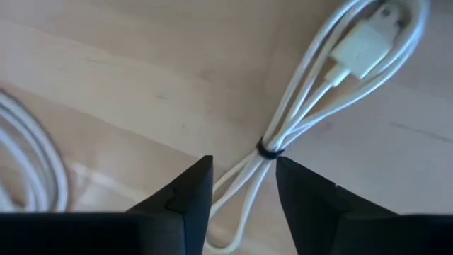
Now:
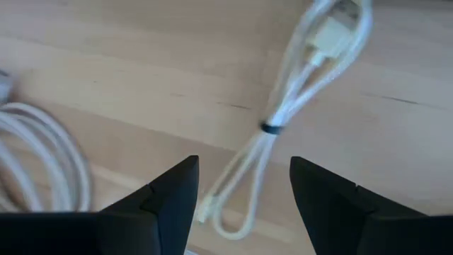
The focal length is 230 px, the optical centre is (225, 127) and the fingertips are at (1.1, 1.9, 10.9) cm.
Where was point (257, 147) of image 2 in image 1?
[252, 169]
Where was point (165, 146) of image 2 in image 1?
[148, 153]
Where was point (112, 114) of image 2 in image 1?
[85, 109]
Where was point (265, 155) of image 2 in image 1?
[259, 177]
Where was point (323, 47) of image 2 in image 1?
[349, 62]
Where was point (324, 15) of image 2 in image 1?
[357, 18]
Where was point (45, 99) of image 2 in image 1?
[9, 83]
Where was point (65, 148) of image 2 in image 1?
[36, 139]
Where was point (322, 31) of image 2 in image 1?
[351, 41]
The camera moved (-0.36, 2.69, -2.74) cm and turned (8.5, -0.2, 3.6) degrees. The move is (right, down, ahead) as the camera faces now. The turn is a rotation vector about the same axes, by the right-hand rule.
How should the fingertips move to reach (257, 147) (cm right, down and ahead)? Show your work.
Same point in image 1: (252, 169)
Lens distortion: small
Without the rotation = (252, 169) rotated by (-8.5, 0.2, -3.6) degrees = (258, 204)
Shift in y = 204 - 147 = 57 px
Pixels from centre = 204 - 127 = 77 px
Depth = (focal length * move down - pixels from centre * move ahead) / shift = (230 * 2.69 - 77 * (-2.74)) / 57 = (618.7 - (-210.98)) / 57 = 829.68 / 57 = 14.6 cm
Right of the camera = (x - centre x) * depth / focal length = (257 - 225) * 14.6 / 230 = 2.0 cm
Down from the camera = (y - centre y) * depth / focal length = (147 - 127) * 14.6 / 230 = 1.3 cm
From the fingertips = (right, down, depth) - fingertips = (2.0, 1.3, 14.6) - (1.1, 1.9, 10.9) = (0.9, -0.6, 3.7) cm
Between the fingers? no
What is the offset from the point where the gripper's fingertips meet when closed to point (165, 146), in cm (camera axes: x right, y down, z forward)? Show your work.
Same point in image 1: (148, 153)
Lens distortion: small
Without the rotation = (148, 153) rotated by (-8.5, 0.2, -3.6) degrees = (150, 193)
Shift in y = 193 - 146 = 47 px
Pixels from centre = 193 - 127 = 66 px
Depth = (focal length * move down - pixels from centre * move ahead) / shift = (230 * 2.69 - 66 * (-2.74)) / 47 = (618.7 - (-180.84)) / 47 = 799.54 / 47 = 17.0 cm
Right of the camera = (x - centre x) * depth / focal length = (165 - 225) * 17.0 / 230 = -4.4 cm
Down from the camera = (y - centre y) * depth / focal length = (146 - 127) * 17.0 / 230 = 1.4 cm
From the fingertips = (right, down, depth) - fingertips = (-4.4, 1.4, 17.0) - (1.1, 1.9, 10.9) = (-5.5, -0.5, 6.1) cm
Between the fingers? no
